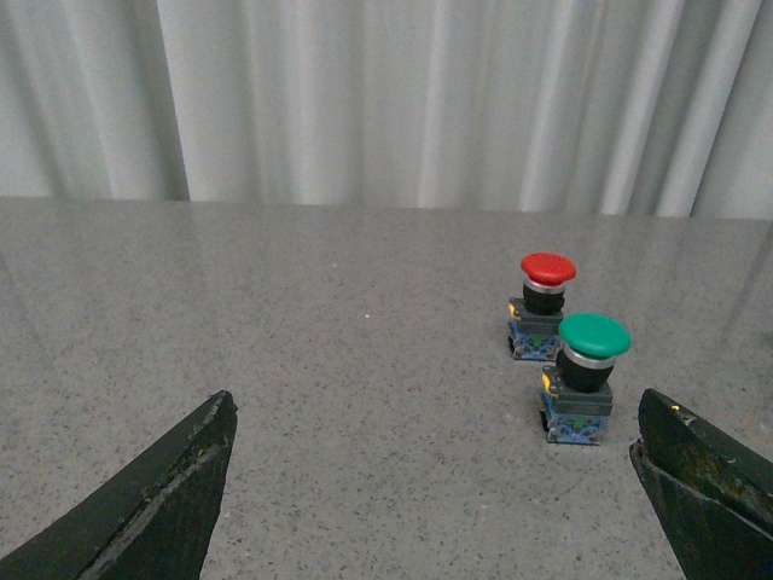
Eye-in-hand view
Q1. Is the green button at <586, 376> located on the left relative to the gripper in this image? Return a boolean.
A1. false

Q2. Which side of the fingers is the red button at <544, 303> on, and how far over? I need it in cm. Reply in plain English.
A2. Measured left/right from the fingertips, the red button at <544, 303> sits 10.5 cm right.

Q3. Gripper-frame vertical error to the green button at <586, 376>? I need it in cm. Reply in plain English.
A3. The TCP, moving up or down in the gripper's own frame to center on the green button at <586, 376>, needs to go 10.4 cm down.

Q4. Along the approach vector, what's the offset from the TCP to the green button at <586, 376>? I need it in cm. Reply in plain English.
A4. The axial distance from the jaws to the green button at <586, 376> is 13.3 cm.

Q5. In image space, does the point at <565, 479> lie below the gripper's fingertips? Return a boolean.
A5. True.

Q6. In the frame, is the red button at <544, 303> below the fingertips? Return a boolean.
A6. False.

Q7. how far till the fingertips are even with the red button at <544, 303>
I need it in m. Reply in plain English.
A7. Looking down the gripper's axis, the fingertips are behind the red button at <544, 303> by 0.219 m.

